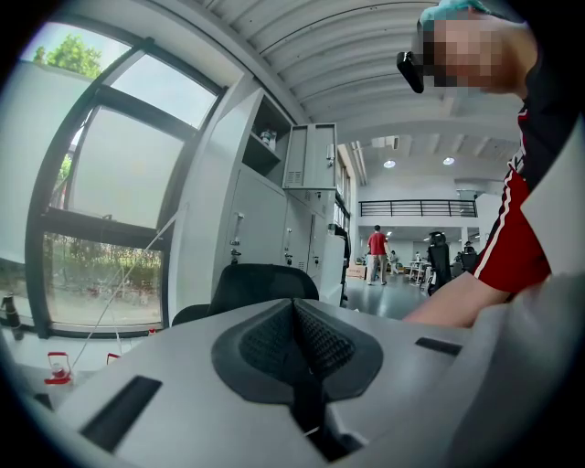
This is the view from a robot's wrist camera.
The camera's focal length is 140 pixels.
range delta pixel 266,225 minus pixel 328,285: -0.6 m
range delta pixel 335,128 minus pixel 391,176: -4.7 m
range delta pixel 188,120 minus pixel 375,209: -5.0 m
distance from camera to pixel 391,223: 5.4 m
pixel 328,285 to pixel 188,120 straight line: 1.9 m
